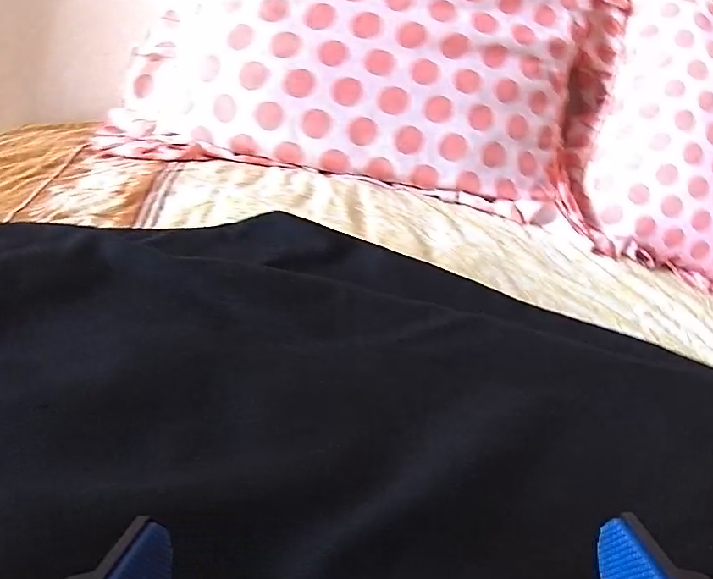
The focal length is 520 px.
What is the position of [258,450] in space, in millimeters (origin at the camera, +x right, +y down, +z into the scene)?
(-33, 52, 165)

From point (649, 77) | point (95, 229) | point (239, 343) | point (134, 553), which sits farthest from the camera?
point (649, 77)

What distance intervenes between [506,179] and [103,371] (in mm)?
443

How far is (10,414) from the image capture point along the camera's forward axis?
0.464 feet

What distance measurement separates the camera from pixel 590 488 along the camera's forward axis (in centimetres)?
18.7

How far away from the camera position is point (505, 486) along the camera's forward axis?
177 mm

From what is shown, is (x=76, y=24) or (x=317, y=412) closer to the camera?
(x=317, y=412)

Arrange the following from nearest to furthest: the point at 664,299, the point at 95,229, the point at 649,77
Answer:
the point at 95,229 < the point at 664,299 < the point at 649,77

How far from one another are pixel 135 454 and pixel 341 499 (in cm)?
6.7

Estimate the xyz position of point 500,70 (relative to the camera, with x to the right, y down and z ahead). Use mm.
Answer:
(141, -228, 487)

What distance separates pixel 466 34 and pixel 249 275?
364mm

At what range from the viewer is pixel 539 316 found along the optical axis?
29.7 centimetres

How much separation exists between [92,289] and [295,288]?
97mm

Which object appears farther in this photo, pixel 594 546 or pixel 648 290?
pixel 648 290

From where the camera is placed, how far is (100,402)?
160mm

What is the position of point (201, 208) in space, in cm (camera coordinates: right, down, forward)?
(-11.1, -6.0, 36.3)

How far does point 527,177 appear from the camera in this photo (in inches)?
20.54

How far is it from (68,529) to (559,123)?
0.576m

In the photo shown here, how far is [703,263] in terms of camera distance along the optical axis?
55.0 centimetres

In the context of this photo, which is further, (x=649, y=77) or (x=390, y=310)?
(x=649, y=77)

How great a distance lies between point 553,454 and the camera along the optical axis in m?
0.201

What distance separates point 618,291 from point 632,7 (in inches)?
14.82

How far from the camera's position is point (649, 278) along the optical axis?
50.1 centimetres
